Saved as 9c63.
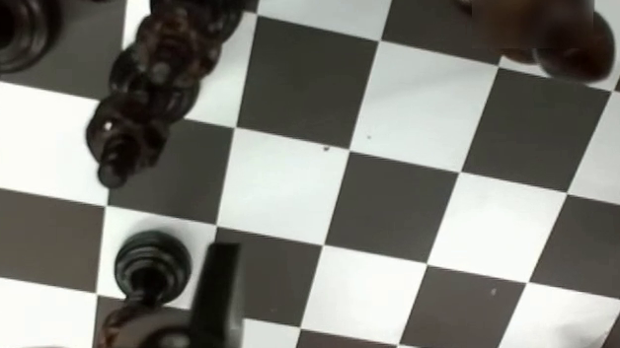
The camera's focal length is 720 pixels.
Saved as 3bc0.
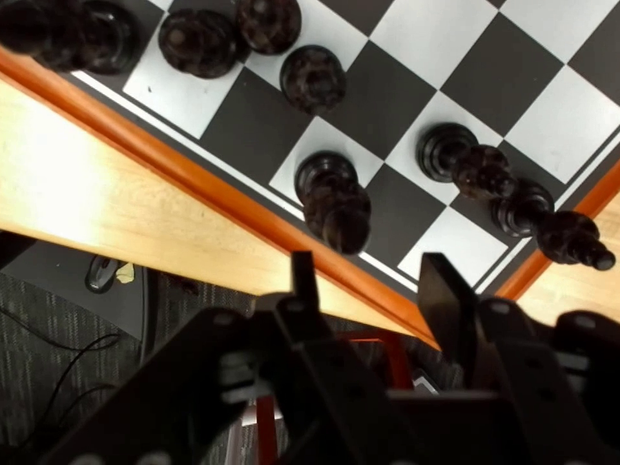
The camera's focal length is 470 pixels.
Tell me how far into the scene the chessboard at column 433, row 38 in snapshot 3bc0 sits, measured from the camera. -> 213mm
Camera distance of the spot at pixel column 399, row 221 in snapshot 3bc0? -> 242mm
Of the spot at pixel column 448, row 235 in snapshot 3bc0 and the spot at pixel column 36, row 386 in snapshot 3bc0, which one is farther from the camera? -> the spot at pixel column 36, row 386 in snapshot 3bc0
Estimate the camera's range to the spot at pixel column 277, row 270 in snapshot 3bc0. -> 264mm
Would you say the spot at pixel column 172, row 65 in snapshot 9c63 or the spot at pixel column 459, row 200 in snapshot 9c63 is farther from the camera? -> the spot at pixel column 459, row 200 in snapshot 9c63
